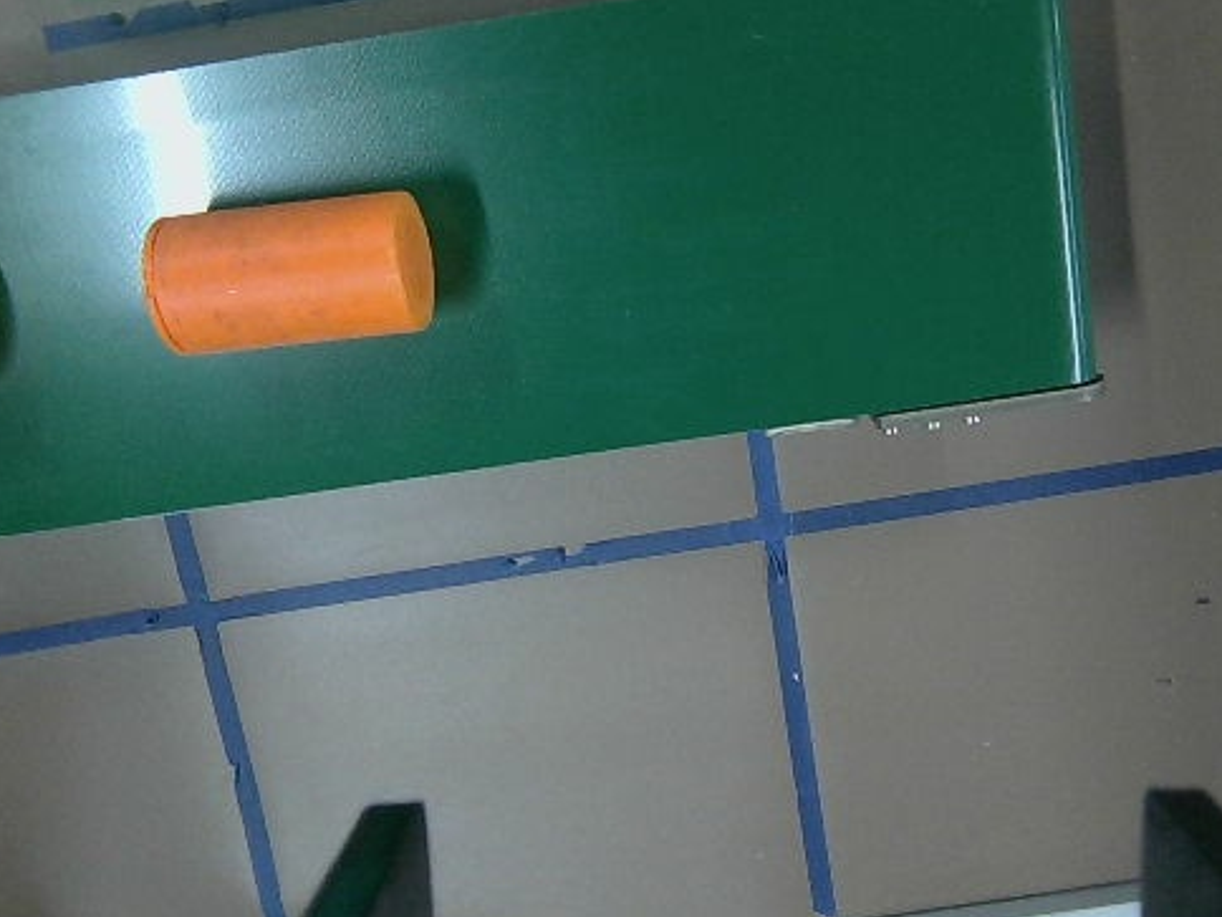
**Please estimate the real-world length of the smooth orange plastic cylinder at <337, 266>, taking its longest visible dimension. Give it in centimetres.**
~8.8 cm

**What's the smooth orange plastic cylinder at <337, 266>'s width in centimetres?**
~4.3 cm

